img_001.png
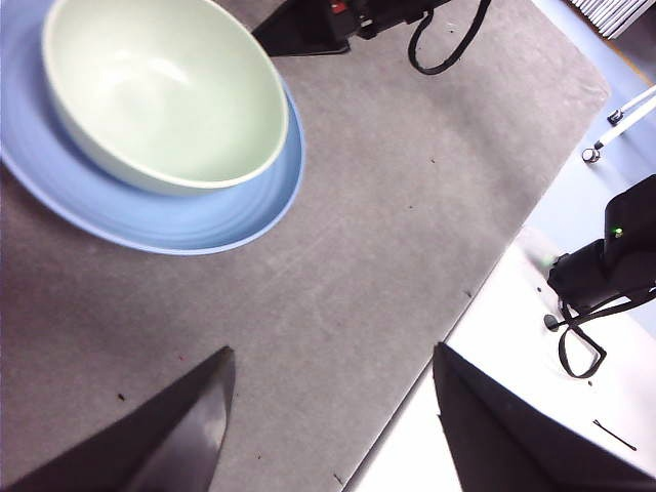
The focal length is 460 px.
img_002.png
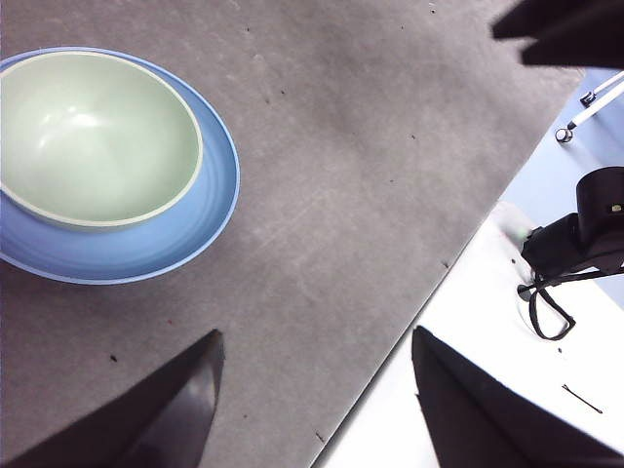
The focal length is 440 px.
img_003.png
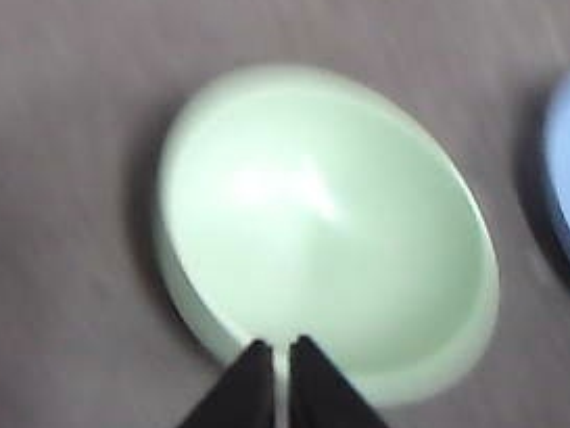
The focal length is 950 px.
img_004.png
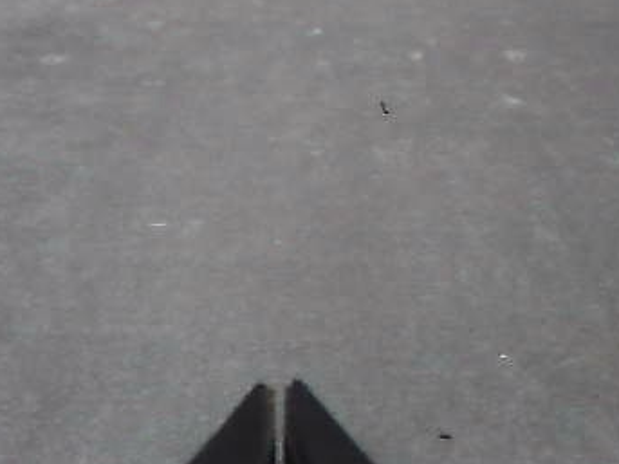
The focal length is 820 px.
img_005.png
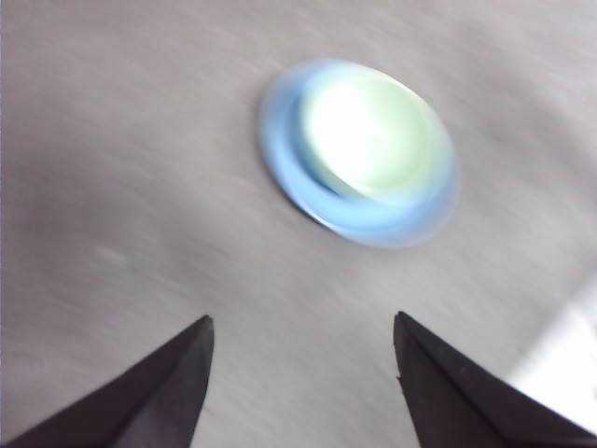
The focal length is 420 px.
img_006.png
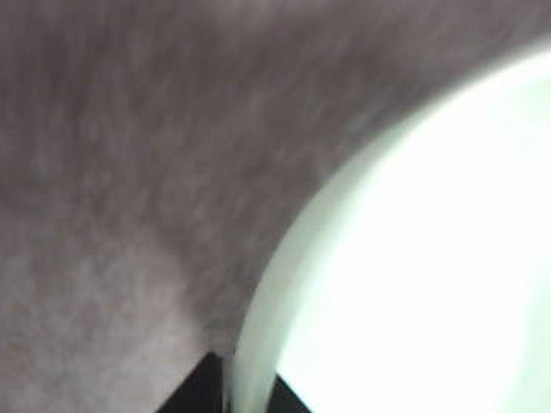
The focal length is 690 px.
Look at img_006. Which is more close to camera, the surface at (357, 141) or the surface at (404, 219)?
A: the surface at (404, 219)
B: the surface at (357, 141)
A
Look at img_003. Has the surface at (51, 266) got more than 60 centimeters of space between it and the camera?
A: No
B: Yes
A
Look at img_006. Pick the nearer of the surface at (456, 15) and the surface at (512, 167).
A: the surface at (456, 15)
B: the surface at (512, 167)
B
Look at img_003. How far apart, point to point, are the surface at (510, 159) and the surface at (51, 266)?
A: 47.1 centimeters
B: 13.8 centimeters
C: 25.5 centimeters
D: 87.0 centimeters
C
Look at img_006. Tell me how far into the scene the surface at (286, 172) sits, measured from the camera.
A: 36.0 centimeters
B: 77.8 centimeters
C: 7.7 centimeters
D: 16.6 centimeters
D
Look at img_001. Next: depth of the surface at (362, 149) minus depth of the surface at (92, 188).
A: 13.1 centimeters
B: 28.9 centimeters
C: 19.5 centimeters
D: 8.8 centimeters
C
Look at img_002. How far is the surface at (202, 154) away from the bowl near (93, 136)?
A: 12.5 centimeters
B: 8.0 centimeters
B
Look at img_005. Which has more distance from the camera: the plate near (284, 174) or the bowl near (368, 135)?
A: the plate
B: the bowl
B
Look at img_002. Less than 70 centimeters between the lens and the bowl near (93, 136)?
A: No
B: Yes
B
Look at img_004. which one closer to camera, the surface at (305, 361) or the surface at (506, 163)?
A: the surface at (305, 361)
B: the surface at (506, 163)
A
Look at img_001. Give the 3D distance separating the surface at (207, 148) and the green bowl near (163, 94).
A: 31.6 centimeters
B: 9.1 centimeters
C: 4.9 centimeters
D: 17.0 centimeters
C
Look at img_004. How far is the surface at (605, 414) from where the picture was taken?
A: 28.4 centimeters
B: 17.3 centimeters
A
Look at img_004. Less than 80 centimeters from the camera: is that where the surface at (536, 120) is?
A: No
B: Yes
B
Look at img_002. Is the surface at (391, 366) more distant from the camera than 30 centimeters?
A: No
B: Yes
B
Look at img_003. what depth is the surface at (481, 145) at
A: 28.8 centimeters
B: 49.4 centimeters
B
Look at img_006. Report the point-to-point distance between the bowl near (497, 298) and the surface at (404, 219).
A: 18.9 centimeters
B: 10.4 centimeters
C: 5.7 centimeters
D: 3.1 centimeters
D
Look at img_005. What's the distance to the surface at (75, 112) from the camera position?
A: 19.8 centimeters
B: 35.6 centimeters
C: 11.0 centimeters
B
